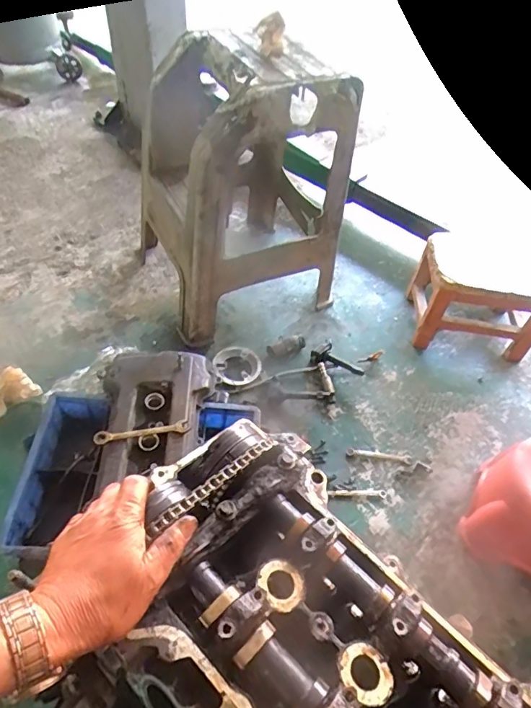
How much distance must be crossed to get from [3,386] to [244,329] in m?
0.587

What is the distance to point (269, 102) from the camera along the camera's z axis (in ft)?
2.891

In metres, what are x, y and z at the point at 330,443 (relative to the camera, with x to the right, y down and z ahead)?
(0.147, 0.203, 1.078)

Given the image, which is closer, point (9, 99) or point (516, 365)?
point (516, 365)

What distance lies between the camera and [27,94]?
1.783 meters

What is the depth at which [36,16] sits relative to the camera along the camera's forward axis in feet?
5.886

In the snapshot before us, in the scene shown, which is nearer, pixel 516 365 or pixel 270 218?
pixel 516 365

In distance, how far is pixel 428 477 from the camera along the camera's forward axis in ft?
3.406

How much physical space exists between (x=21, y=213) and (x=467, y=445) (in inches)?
57.21

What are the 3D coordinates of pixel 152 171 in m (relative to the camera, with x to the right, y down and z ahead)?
(-0.276, -0.446, 1.157)

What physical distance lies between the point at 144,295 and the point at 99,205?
1.557ft

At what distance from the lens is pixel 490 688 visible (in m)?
0.346

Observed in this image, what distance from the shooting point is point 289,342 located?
121.5cm

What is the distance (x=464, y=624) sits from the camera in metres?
0.405

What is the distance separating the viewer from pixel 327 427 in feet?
3.611

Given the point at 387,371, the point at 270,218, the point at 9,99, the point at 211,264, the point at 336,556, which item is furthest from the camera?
the point at 9,99

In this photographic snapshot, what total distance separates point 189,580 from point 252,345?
35.64 inches

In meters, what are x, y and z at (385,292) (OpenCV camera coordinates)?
(0.351, -0.180, 1.380)

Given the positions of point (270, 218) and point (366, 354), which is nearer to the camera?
point (366, 354)

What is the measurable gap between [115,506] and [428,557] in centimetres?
78.1

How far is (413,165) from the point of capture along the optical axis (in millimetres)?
1828

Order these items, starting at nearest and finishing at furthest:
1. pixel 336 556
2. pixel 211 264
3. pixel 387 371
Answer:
pixel 336 556 < pixel 211 264 < pixel 387 371

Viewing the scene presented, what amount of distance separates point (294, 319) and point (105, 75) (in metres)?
1.900
